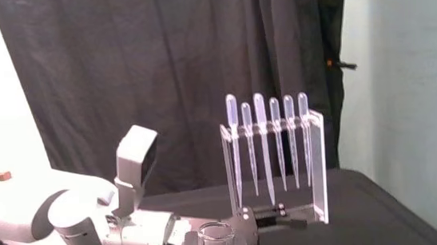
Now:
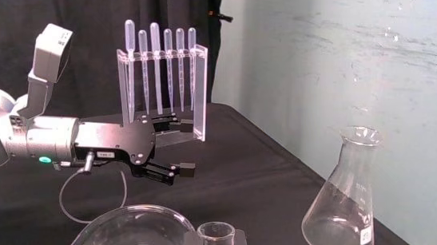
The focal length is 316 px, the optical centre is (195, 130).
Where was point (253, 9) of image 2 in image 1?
[382, 51]
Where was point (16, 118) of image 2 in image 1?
[111, 217]
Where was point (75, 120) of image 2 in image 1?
[170, 215]
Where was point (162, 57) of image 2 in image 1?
[269, 130]
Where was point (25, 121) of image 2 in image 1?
[119, 220]
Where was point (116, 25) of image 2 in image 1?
[228, 87]
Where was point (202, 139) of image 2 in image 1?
[325, 220]
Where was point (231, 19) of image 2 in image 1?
[354, 66]
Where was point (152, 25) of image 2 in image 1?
[256, 96]
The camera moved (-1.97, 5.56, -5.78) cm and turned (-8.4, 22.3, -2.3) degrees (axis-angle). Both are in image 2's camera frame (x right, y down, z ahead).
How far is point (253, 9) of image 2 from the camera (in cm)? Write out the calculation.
In image 1: (382, 51)
Lens distortion: small
Without the rotation = (382, 51) rotated by (8.4, -22.3, 2.3) degrees = (249, 18)
Parallax in y = 18 - 9 = 9 px, too small to triangulate
Estimated depth ≈ 118.3 cm
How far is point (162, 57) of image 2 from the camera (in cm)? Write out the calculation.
In image 1: (269, 130)
Lens distortion: small
Without the rotation = (269, 130) rotated by (8.4, -22.3, 2.3) degrees = (145, 84)
Parallax in y = 84 - 57 = 27 px
Pixels from centre = 84 - 130 = -46 px
Depth = (focal length * move down - pixels from centre * move ahead) / parallax = (316 * 5.56 - (-46) * (-5.78)) / 27 = (1756.96 - 265.88) / 27 = 1491.08 / 27 = 55.2 cm
